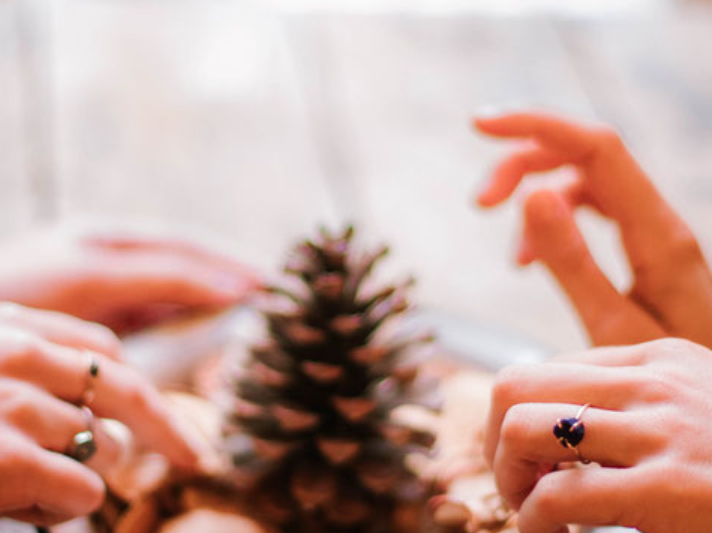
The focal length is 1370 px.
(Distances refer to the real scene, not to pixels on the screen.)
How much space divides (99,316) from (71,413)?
188 millimetres

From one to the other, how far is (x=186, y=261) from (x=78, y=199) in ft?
0.74

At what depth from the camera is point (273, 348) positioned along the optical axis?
68 cm

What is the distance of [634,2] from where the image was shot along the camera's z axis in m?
2.01

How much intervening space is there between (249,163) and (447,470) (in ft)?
1.54

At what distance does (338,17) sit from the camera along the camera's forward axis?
1.32 m

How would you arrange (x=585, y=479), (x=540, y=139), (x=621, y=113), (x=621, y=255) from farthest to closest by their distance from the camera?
(x=621, y=113), (x=621, y=255), (x=540, y=139), (x=585, y=479)

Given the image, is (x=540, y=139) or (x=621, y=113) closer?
(x=540, y=139)

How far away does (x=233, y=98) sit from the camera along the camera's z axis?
1186mm

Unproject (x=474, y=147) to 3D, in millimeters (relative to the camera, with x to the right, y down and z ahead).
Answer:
(98, -99, 1133)

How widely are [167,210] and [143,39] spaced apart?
291mm

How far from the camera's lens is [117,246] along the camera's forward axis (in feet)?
2.79

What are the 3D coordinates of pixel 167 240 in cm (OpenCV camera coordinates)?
(-12, -2, 86)

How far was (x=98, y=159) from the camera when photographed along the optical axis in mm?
1092

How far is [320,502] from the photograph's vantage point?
0.65m

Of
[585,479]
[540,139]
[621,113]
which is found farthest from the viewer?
[621,113]

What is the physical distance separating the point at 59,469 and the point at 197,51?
0.71 meters

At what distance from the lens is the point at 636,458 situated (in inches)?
22.7

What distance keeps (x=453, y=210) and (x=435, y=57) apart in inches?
10.0

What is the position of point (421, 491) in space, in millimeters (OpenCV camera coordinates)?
(32, 111, 674)

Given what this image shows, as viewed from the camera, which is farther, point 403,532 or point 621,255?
point 621,255

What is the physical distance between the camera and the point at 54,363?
0.64m
